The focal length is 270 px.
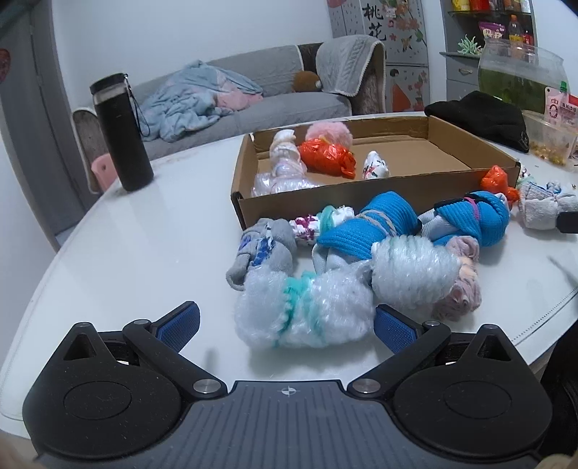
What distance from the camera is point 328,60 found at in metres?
1.272

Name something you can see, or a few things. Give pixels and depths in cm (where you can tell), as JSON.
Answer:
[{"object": "black bottle", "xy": [121, 134], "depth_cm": 38.3}, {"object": "open cardboard box", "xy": [361, 195], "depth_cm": 23.8}, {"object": "teal band", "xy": [291, 299]}]

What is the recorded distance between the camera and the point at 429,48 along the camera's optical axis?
1.272 meters

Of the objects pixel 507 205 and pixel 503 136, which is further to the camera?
pixel 503 136

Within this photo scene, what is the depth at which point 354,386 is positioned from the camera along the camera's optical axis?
0.199 ft

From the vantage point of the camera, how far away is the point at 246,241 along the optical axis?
0.676 ft

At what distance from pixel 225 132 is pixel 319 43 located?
41.46 inches

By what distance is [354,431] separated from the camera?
1.77 inches

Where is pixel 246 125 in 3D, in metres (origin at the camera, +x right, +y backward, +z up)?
(-0.204, -1.203, 0.573)

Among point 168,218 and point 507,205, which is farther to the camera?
point 168,218

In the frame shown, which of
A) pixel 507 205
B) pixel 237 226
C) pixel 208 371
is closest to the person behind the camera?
pixel 208 371

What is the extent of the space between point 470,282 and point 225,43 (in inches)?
78.30

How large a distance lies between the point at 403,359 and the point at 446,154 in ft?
1.333

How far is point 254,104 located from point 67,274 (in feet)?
4.657

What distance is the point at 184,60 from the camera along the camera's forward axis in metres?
1.435

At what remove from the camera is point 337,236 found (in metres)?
0.176

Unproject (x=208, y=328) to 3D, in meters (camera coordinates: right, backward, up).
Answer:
(-0.059, -0.186, -0.061)

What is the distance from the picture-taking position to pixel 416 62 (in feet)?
4.388
